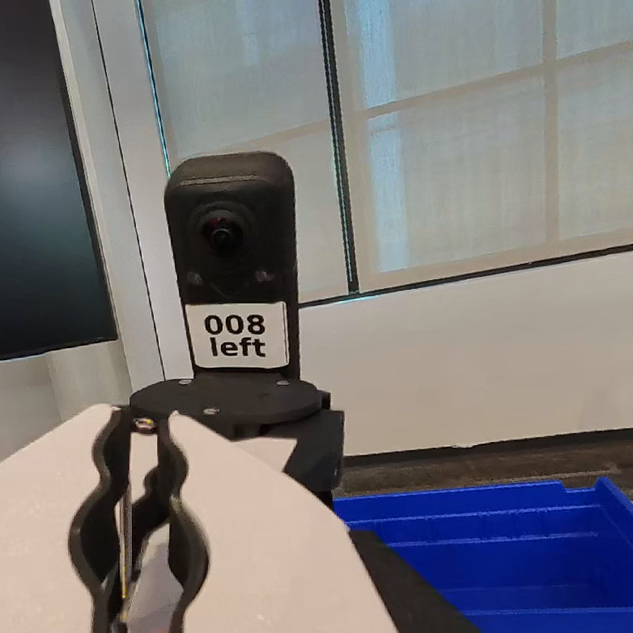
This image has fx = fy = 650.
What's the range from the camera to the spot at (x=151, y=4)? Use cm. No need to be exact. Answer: It's roughly 298 centimeters from the lens.
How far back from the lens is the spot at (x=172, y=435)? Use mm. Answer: Depth: 111 millimeters.
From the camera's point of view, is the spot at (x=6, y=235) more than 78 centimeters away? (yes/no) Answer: yes
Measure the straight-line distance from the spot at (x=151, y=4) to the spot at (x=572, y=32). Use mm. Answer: 1595 millimeters
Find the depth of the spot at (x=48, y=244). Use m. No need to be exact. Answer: Somewhere near 1.69 meters.
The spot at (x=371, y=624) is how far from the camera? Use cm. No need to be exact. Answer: Close to 8 centimeters.
